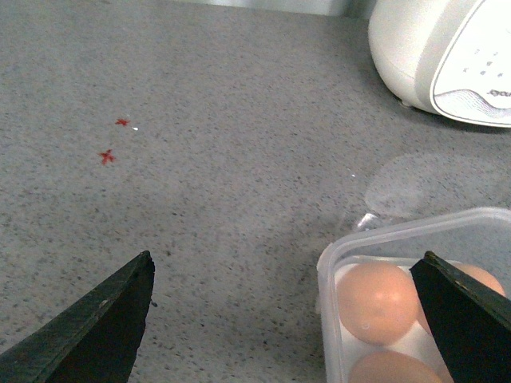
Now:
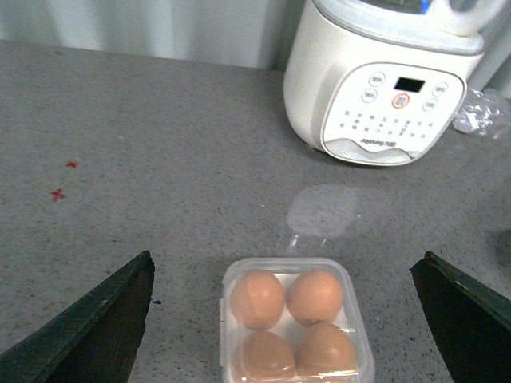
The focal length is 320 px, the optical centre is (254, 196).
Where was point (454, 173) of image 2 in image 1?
out of view
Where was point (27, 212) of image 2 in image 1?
[73, 176]
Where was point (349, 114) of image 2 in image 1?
[479, 54]
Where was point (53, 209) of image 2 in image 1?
[101, 173]
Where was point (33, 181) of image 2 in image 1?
[80, 140]
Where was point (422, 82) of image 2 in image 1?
out of view
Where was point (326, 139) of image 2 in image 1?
[437, 91]
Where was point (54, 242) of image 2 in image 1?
[104, 214]
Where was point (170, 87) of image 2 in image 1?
[230, 36]
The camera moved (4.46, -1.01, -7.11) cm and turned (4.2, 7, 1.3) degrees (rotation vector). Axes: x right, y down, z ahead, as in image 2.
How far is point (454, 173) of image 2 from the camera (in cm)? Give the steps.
Same point in image 1: out of view, so can't triangulate
Depth by eye ≈ 48.6 cm
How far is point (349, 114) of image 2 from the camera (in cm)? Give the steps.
Same point in image 1: (479, 54)
Lens distortion: small
Corrected for the turn = (479, 54) rotated by (-4.2, -7, -1.3) degrees = (417, 86)
Disparity in x = 417 - 349 = 68 px
Pixels from centre = 417 - 254 = 163 px
Depth = (focal length × move right - pixels from centre × move ahead) / disparity = (320 × 4.46 - 163 × (-7.11)) / 68 = (1427.2 - (-1158.93)) / 68 = 2586.13 / 68 = 38.0 cm
